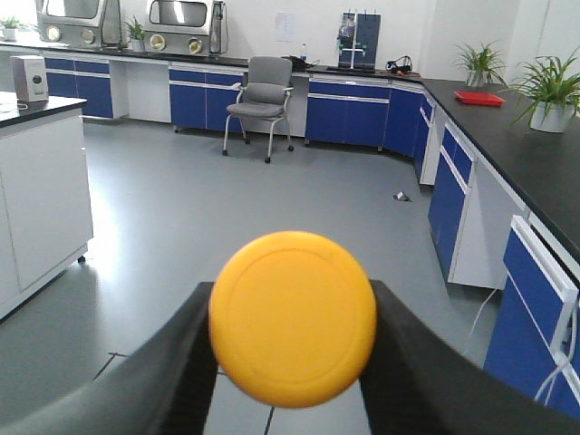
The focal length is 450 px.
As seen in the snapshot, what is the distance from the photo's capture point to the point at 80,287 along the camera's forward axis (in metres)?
2.032

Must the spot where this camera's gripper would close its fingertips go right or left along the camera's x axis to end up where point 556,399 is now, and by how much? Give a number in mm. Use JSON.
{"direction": "right", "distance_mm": 513}

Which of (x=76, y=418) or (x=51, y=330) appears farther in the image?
(x=51, y=330)

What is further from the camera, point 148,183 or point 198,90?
point 198,90

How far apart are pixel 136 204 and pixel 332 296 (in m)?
3.053

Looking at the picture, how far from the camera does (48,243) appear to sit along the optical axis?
77.59 inches

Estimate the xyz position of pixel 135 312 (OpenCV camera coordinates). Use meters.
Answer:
(-0.642, 0.457, 1.881)

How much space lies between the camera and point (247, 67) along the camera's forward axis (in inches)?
178.08

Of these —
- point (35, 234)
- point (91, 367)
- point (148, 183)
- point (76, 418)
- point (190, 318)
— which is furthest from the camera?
point (148, 183)

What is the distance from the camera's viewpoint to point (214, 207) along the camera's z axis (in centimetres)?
297.0

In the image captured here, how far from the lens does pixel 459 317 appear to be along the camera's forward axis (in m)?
1.887

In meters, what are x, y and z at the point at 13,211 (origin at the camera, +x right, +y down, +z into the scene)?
(-1.066, 0.034, 1.747)

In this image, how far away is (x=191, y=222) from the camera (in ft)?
8.959

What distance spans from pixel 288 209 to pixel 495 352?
1.771m

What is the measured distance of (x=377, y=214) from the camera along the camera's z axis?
9.558ft

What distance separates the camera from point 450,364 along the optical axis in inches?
3.17

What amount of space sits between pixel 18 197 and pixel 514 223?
1.745 meters

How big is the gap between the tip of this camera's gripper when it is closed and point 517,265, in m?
1.220

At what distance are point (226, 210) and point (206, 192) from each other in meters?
0.361

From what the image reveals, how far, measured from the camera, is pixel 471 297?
2031 mm

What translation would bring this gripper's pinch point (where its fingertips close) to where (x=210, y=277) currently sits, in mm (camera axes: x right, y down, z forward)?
(-379, 330, 2036)

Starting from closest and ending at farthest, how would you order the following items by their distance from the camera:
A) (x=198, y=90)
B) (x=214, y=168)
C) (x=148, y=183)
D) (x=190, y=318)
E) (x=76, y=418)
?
(x=76, y=418)
(x=190, y=318)
(x=148, y=183)
(x=214, y=168)
(x=198, y=90)

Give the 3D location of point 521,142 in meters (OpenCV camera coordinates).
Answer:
(0.904, -0.235, 1.769)

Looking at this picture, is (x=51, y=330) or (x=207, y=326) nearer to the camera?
(x=207, y=326)

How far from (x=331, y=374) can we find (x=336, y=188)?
10.802 feet

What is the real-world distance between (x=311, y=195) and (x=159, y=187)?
111.1 cm

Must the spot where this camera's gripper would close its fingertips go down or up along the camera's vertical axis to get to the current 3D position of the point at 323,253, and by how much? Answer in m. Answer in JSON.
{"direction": "up", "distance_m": 0.019}
